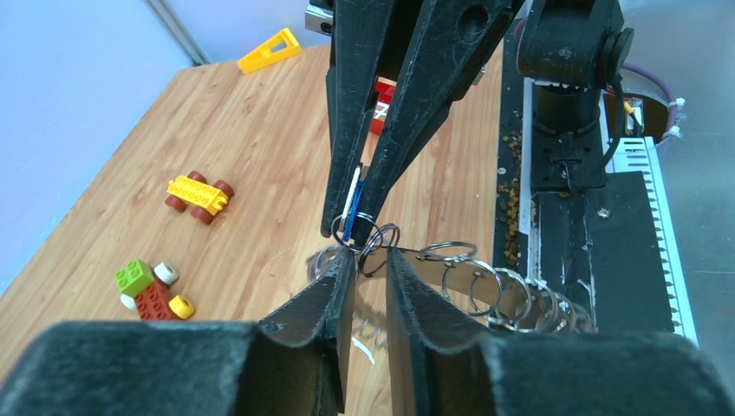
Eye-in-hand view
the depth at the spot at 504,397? 3.1 cm
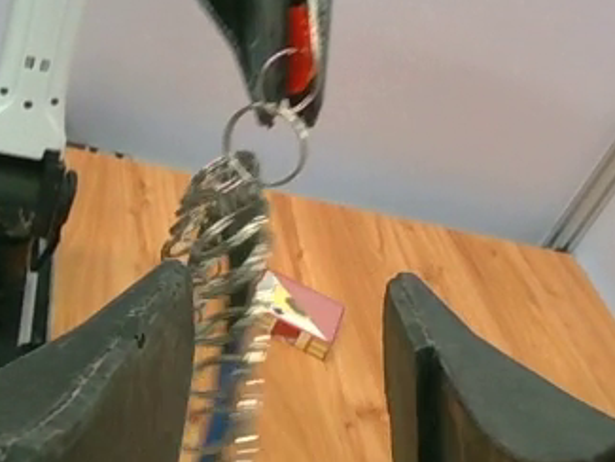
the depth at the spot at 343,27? 91.8 cm
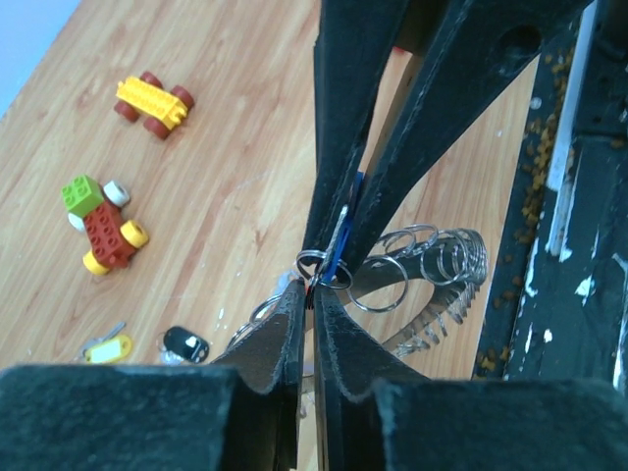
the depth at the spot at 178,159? 47.1 cm
